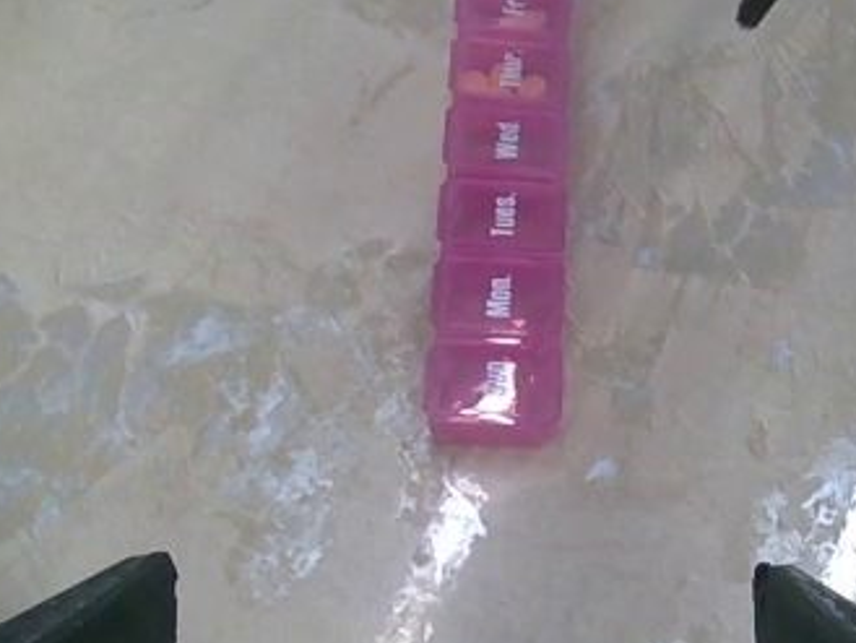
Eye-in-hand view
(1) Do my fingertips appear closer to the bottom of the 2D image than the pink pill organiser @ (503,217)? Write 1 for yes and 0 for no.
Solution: 1
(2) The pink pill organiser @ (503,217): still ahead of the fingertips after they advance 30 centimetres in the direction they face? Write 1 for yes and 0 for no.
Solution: 0
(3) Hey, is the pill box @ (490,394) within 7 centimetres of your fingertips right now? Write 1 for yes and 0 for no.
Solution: 0
